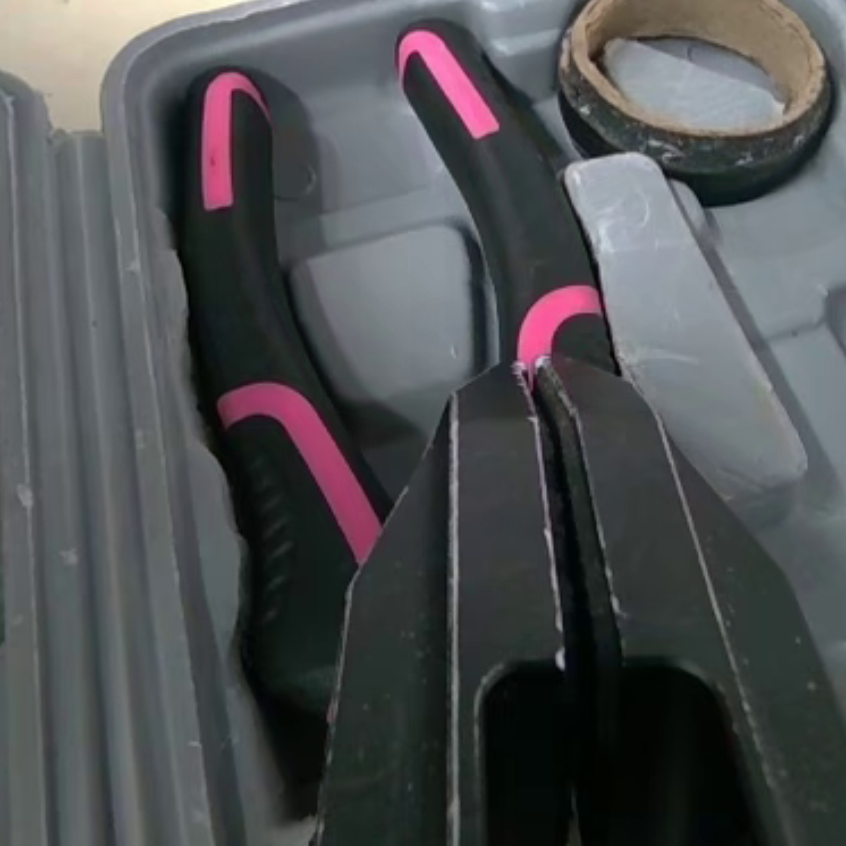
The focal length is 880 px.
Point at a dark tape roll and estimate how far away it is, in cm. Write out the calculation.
Location: (733, 164)
Edge pixels: (571, 27), (819, 132)
Size in the image = sqrt((819 - 571)^2 + (132 - 27)^2) = 269 px
Physical size: about 4.1 cm
Distance from the camera = focal length * physical size / size in the image = 880 * 4.1 / 269 = 13.4 cm
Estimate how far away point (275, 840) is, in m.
0.083
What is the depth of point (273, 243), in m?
0.124
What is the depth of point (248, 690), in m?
0.090
